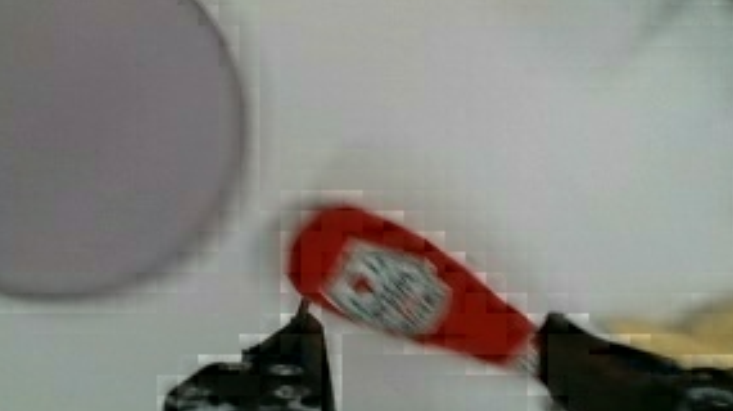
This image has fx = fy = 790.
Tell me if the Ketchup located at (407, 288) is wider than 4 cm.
yes
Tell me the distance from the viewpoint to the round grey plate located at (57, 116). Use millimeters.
501 mm
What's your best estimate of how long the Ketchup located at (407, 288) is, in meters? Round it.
0.16 m
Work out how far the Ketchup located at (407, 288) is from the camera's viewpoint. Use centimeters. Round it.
51 cm
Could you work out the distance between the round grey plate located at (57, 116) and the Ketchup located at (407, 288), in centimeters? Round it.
25 cm
